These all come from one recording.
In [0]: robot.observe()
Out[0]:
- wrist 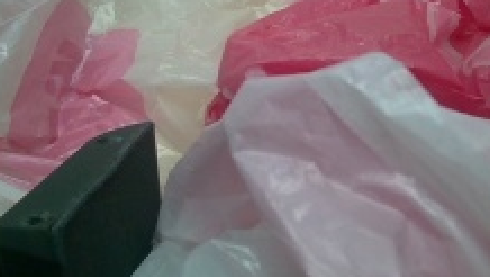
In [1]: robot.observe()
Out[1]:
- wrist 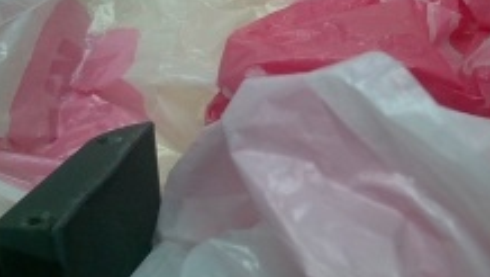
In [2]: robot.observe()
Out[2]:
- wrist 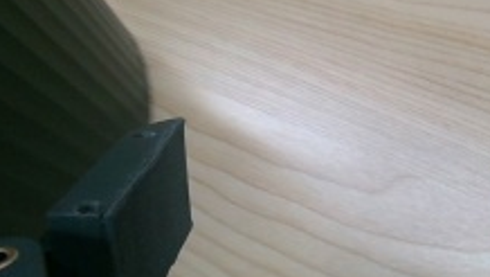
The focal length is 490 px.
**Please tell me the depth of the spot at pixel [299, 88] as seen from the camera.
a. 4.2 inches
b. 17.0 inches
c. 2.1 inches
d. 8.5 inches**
d.

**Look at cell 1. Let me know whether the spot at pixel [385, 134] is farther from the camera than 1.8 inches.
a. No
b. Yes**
b.

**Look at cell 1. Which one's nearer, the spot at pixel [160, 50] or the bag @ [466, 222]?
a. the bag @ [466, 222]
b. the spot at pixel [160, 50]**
a.

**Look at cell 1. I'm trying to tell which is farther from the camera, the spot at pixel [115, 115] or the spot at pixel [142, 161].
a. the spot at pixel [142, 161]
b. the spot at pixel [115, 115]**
b.

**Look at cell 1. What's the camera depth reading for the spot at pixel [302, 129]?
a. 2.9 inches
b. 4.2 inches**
a.

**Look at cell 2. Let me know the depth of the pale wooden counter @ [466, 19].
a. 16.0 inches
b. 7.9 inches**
b.

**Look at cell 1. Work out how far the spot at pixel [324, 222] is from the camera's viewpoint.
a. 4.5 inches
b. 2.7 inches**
b.

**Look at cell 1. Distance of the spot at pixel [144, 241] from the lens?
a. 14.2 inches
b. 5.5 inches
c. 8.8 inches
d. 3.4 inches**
d.

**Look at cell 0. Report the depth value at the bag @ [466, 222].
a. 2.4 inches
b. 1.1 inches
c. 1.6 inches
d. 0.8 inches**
a.

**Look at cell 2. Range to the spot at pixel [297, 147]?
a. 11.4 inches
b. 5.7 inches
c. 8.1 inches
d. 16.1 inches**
c.

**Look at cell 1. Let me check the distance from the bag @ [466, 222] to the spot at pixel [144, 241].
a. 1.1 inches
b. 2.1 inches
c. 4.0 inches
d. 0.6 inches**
b.

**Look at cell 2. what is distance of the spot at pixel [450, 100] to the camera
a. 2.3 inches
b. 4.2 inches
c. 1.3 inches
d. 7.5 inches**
d.

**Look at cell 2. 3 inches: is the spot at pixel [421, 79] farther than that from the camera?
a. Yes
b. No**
a.

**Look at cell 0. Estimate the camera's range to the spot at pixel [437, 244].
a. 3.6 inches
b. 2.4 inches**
b.

